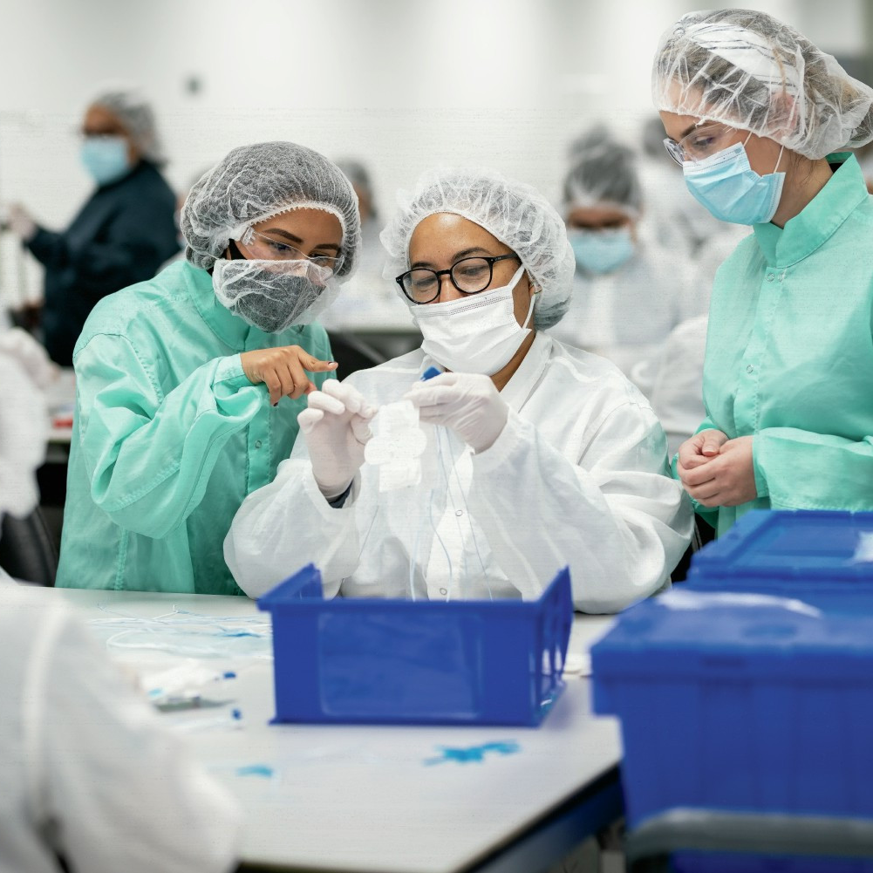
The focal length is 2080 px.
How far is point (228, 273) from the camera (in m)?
2.389
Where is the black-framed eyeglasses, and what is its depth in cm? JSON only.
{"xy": [458, 275], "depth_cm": 236.6}
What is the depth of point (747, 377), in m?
2.309
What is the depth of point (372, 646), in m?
1.919
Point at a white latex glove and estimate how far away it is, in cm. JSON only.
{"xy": [337, 434], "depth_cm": 221.8}
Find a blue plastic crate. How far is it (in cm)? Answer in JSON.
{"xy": [416, 656], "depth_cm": 192.0}
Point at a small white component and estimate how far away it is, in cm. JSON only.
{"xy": [397, 446], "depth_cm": 221.8}
